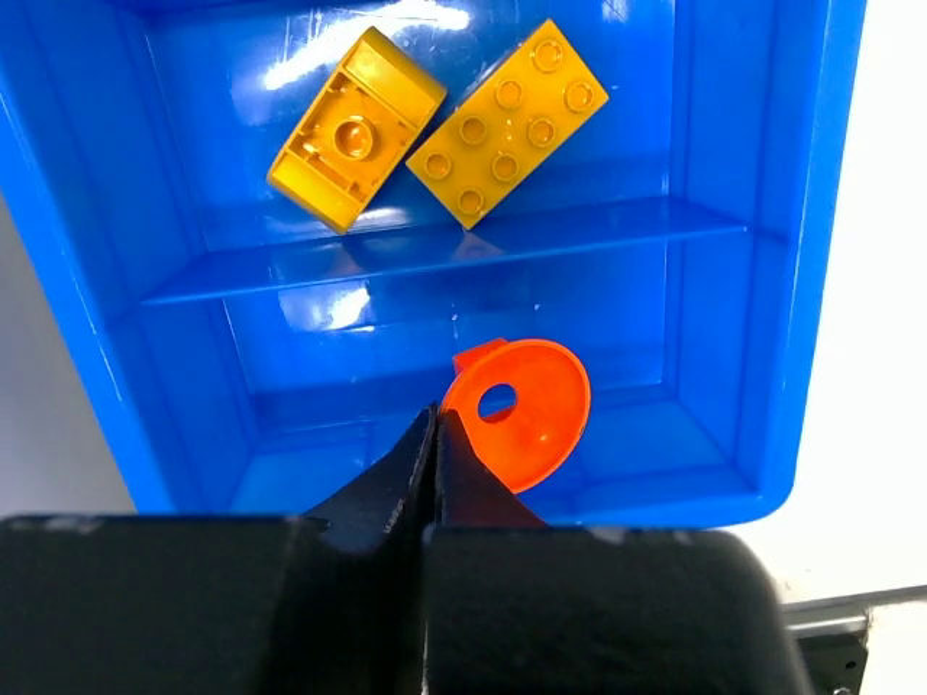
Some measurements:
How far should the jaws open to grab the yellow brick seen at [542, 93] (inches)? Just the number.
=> 1.2
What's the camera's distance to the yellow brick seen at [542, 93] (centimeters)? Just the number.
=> 18.4
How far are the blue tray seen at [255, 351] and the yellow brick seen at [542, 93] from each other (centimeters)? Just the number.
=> 14.7
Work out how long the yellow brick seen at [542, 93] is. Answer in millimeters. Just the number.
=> 64
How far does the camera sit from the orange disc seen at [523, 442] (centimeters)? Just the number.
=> 16.7
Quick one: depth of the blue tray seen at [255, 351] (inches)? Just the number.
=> 9.1
